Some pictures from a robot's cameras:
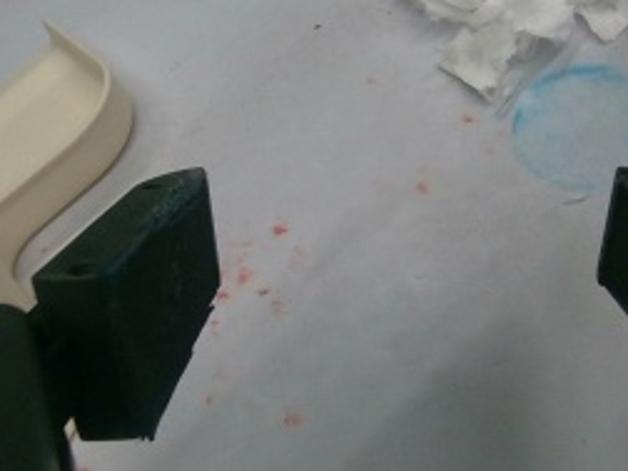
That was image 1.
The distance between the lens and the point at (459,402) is 0.123 m.
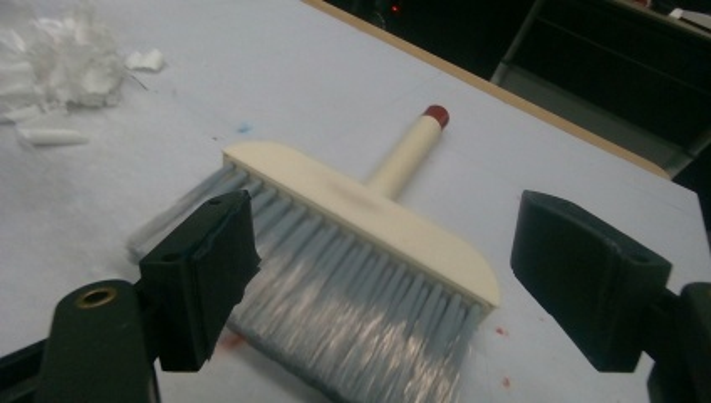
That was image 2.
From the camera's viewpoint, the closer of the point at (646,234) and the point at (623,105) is the point at (646,234).
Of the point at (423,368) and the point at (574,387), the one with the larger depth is the point at (574,387).
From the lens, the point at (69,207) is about 0.171 m away.
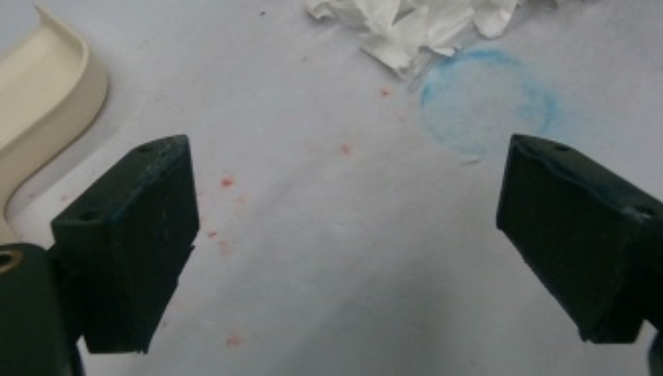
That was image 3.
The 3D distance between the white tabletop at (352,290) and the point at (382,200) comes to 0.032 m.
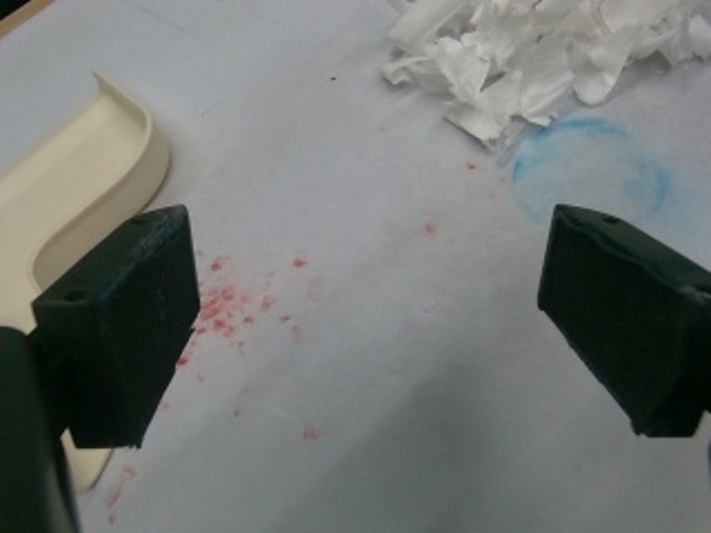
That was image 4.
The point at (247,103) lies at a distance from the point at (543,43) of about 0.127 m.
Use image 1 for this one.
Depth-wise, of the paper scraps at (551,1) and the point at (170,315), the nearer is the point at (170,315).
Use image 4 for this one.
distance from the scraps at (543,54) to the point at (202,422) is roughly 0.171 m
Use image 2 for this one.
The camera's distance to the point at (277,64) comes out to 0.332 m.
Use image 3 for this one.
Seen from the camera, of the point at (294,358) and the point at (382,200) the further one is the point at (382,200).
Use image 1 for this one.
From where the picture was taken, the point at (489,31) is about 0.175 m away.
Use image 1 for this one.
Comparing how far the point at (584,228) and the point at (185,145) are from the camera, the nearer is the point at (584,228).
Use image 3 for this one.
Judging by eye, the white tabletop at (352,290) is 0.130 m from the camera.
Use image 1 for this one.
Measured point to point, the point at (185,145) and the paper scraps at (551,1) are 0.137 m apart.
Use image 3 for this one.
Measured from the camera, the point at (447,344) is 0.117 m away.
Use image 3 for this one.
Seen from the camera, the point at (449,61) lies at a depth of 0.171 m.
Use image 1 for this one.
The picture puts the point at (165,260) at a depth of 0.089 m.
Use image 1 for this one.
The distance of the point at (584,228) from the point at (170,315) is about 0.105 m.
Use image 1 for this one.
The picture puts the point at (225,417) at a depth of 0.142 m.
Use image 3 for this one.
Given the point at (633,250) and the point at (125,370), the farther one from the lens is the point at (125,370).
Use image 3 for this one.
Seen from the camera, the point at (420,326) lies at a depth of 0.121 m.
